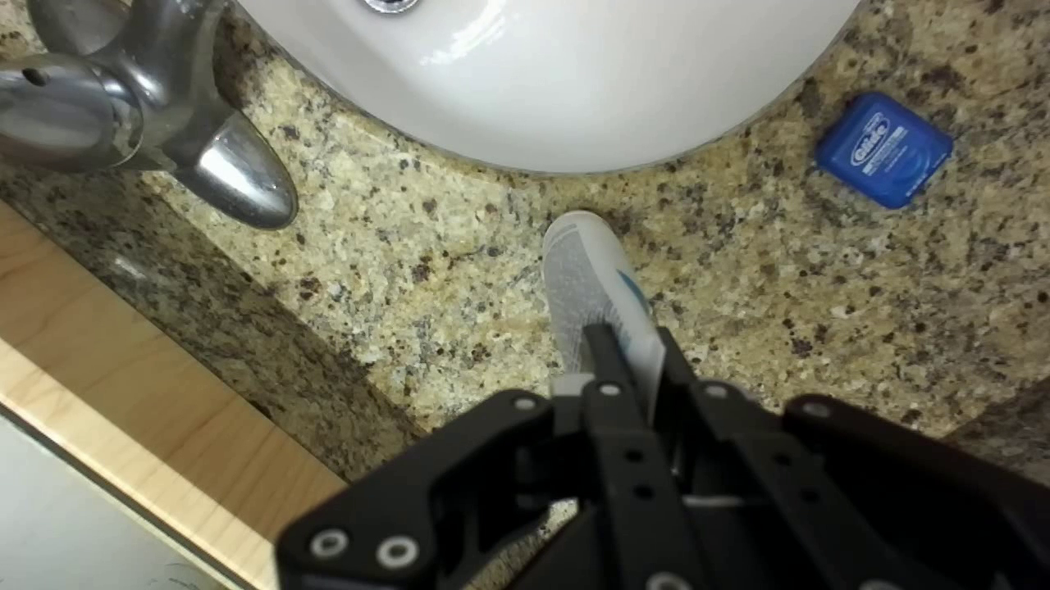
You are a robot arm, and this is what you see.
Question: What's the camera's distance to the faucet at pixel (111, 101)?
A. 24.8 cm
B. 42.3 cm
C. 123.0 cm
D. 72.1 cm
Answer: A

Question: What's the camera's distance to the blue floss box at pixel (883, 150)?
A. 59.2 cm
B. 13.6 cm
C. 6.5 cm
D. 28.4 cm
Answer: D

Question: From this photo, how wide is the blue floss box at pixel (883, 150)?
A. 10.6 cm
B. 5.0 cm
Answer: B

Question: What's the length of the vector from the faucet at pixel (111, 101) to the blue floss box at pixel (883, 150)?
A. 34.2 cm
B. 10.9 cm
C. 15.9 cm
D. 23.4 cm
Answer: A

